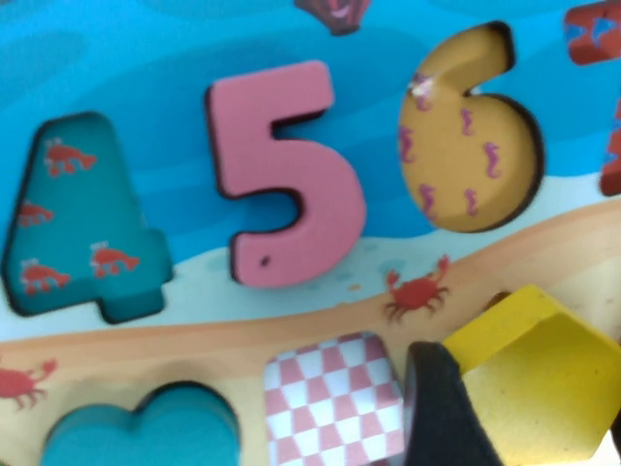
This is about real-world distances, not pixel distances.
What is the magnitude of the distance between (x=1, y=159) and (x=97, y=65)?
0.025 m

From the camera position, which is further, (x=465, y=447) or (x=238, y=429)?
(x=238, y=429)

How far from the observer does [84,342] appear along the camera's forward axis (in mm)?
116

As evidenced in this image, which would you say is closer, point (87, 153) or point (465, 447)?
point (465, 447)

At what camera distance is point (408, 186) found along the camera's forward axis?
12.8 centimetres

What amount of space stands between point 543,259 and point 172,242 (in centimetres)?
8.0

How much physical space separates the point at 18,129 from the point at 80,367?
47 mm

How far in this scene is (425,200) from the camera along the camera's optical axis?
12.9 centimetres

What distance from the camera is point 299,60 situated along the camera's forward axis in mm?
116

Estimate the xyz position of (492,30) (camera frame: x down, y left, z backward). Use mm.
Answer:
(-44, -37, -124)

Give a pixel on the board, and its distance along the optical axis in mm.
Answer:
(147, 58), 111 mm

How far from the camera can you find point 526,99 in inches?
4.97

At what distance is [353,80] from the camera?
118mm

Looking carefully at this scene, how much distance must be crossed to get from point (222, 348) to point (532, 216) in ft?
0.237

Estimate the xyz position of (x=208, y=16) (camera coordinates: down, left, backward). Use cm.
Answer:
(-4.2, 2.0, -11.2)

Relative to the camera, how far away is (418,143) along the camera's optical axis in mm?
127

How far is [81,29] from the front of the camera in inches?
4.27
